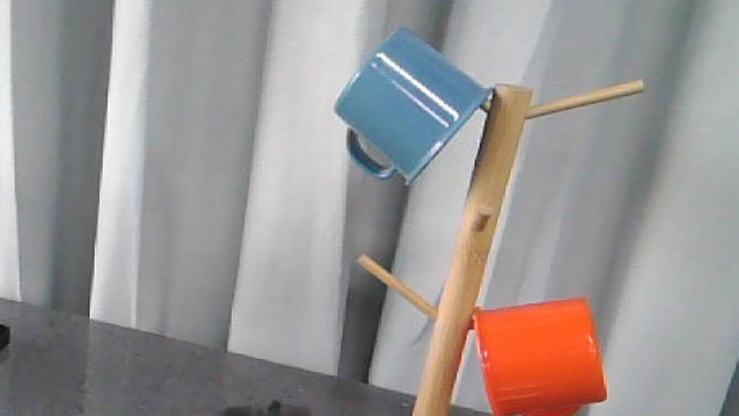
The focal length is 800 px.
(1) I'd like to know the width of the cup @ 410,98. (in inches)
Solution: 3.4 inches
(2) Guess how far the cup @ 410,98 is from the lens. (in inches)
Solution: 18.6 inches
